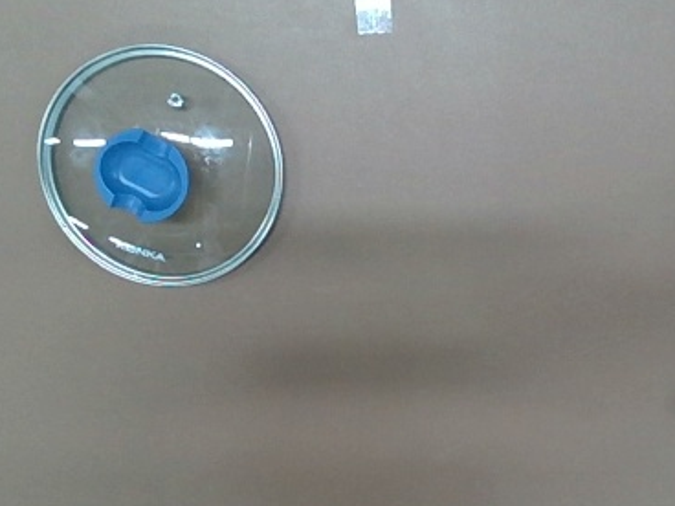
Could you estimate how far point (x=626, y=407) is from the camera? 55.4cm
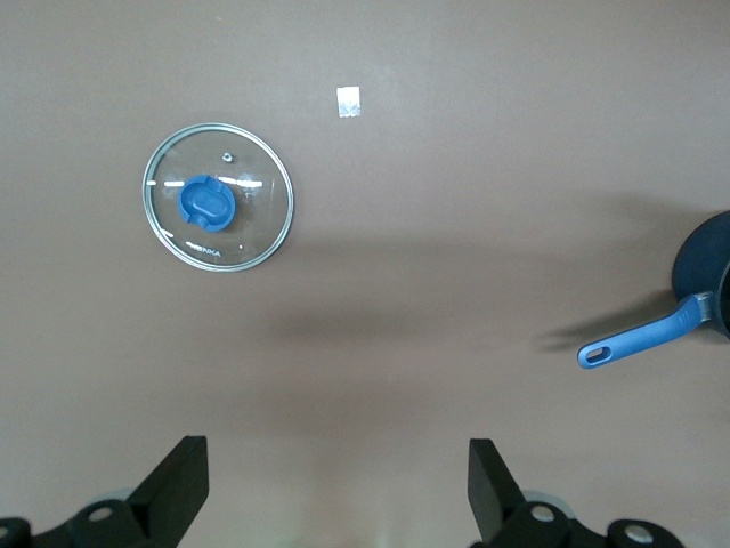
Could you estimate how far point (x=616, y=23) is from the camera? 48.7cm
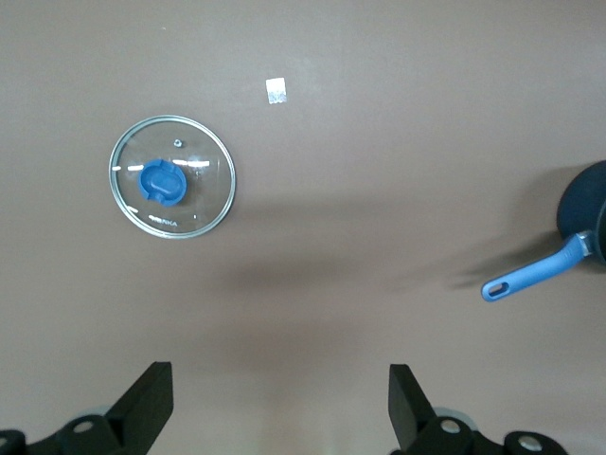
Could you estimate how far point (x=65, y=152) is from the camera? 49.8cm
